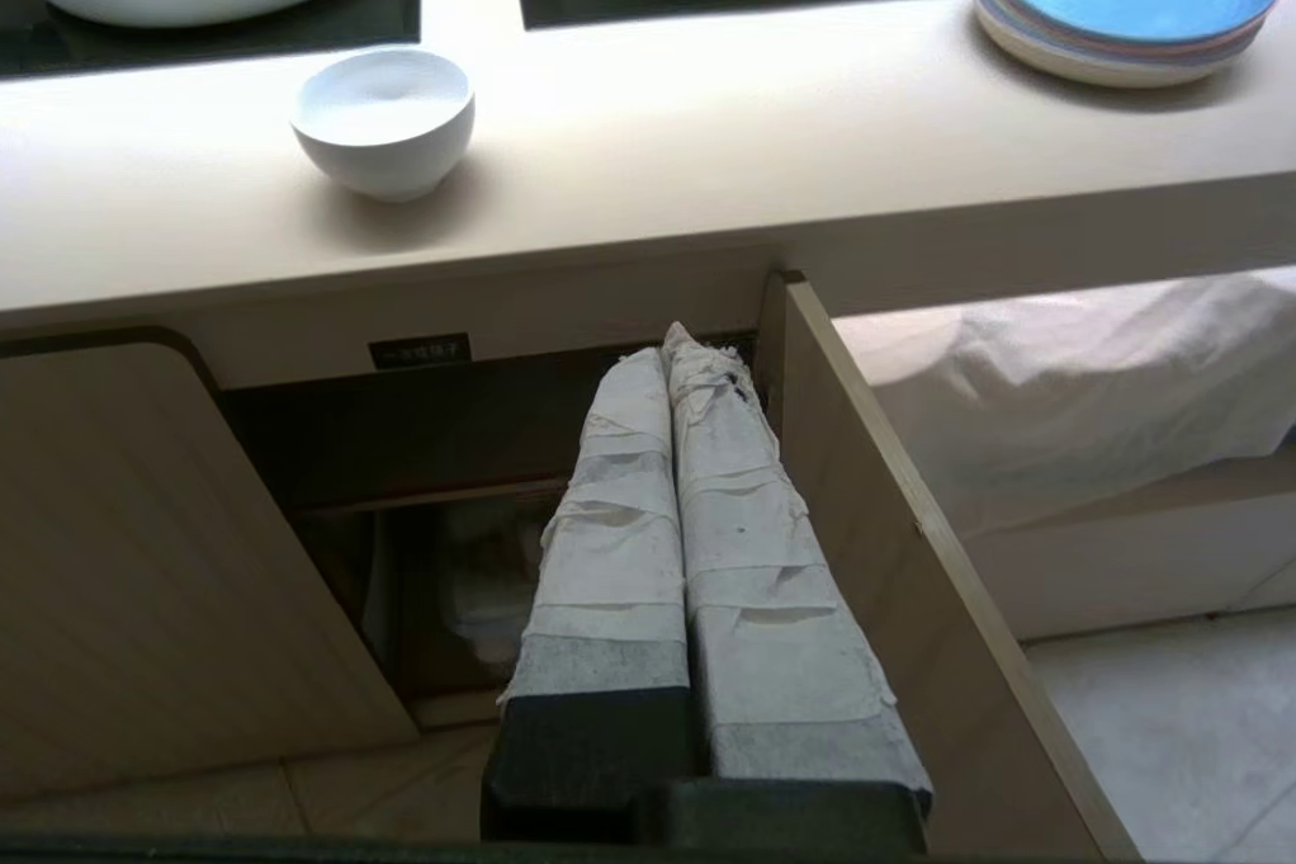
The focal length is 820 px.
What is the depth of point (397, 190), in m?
0.51
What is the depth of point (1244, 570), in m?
1.17
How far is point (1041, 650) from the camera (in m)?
1.30
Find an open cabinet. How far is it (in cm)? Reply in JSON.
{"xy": [420, 487], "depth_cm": 91.7}
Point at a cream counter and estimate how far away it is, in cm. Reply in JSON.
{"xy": [104, 209], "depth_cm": 53.6}
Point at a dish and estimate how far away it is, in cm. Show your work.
Pixel: (386, 116)
Edge pixels: (292, 124), (472, 124)
Size in the image = 472 - 292 = 180 px
True size ~ 11.1 cm
Distance = focal length * true size / size in the image = 820 * 11.1 / 180 = 50.6 cm
